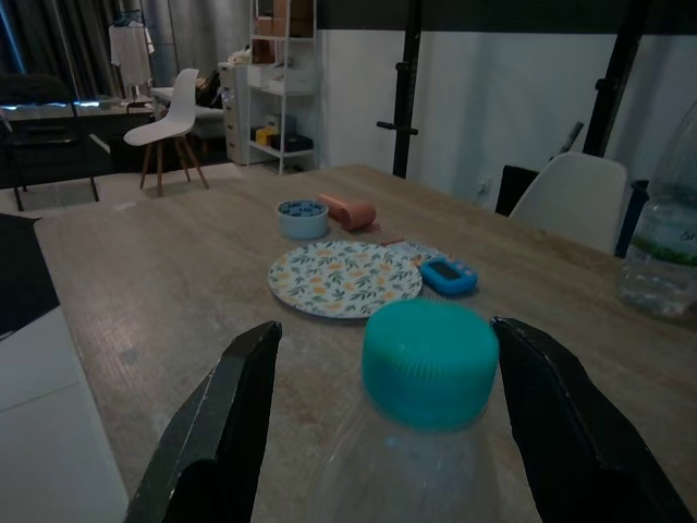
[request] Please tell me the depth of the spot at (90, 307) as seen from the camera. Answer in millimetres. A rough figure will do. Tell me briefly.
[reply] Maybe 478mm.
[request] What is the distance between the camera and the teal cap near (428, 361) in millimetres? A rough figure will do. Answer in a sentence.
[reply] The teal cap near (428, 361) sits about 90mm away.
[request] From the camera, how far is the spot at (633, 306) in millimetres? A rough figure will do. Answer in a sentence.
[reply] I'd say 521mm.
